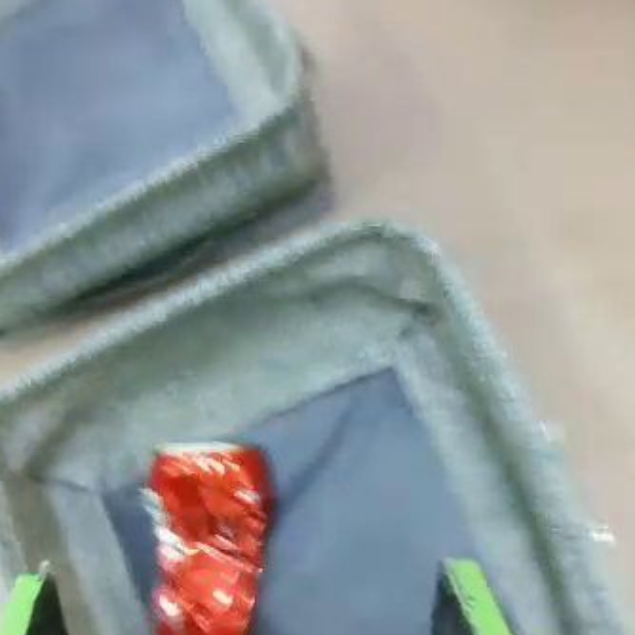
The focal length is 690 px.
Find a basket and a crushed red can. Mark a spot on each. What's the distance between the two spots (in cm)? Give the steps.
Basket: pixel (86, 103), depth ≈ 40.3 cm
Crushed red can: pixel (210, 489), depth ≈ 29.1 cm
Offset across the image ≈ 24.2 cm
Depth offset = 40.3 - 29.1 = 11.2 cm
Total distance = √(offset across the image² + depth offset²) = √(24.2² + 11.2²) = 26.7 cm
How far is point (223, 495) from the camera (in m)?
0.290
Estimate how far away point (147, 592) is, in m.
0.333
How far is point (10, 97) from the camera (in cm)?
41.5
